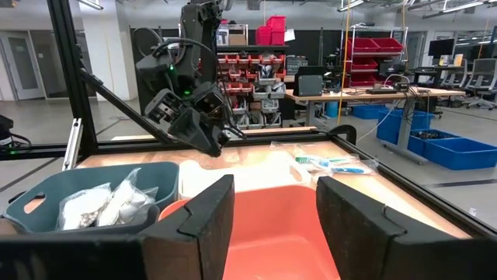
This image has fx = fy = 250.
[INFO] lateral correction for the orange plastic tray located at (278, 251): right
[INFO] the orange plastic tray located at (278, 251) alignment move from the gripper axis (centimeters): right 3.1; down 22.0
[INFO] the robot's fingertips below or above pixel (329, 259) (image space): above
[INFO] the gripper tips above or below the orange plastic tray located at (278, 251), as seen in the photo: above
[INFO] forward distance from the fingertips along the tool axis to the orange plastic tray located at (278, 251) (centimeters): 18.7
